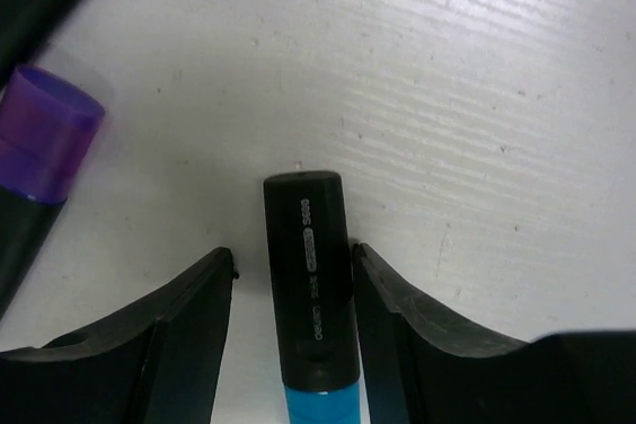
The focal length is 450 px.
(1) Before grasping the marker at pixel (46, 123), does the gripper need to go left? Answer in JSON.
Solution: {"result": true}
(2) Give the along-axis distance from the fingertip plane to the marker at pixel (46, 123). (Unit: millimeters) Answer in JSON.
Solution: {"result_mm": 12}
